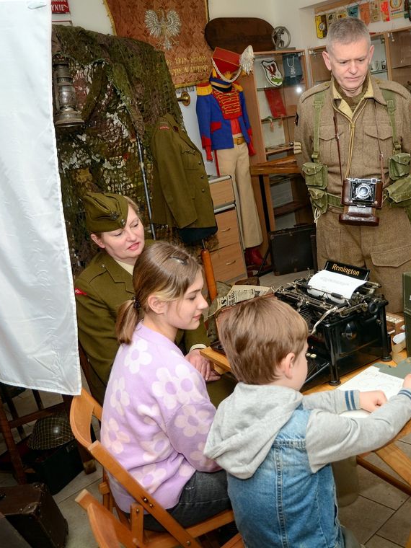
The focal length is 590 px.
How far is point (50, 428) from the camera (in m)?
2.814
